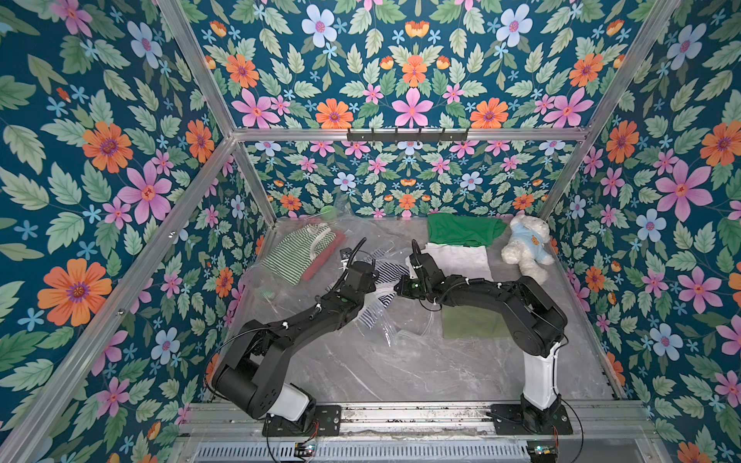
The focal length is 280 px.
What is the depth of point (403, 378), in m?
0.825
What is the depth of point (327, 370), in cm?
83.7
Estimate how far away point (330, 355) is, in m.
0.868
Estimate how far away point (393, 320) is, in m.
0.925
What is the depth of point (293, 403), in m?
0.595
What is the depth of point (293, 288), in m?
0.989
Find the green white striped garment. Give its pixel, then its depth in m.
(289, 259), 1.039 m
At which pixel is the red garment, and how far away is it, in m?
(327, 250), 1.062 m
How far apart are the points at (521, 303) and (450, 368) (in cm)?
37.1
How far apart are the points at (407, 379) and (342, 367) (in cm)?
19.6
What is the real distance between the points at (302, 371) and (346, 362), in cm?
13.0
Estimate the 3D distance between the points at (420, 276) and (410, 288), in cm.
8.4
